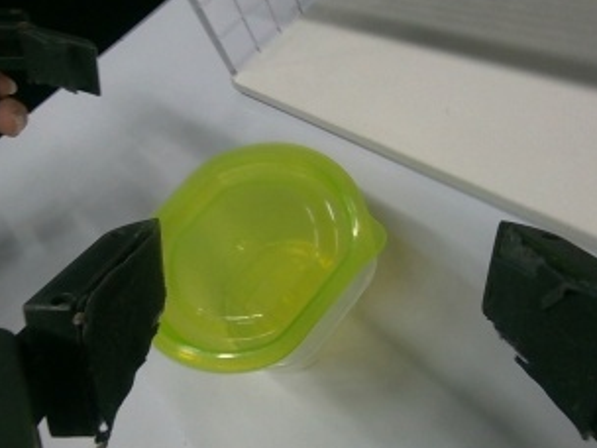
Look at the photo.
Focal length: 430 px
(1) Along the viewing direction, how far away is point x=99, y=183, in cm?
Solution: 33.5 cm.
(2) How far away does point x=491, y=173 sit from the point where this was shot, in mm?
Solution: 209 mm.
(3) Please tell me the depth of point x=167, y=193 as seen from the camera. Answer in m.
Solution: 0.300 m.
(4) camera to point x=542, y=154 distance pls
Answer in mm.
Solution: 206 mm.
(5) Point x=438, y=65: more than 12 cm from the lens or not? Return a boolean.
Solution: True
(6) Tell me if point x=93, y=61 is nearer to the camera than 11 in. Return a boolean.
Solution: True
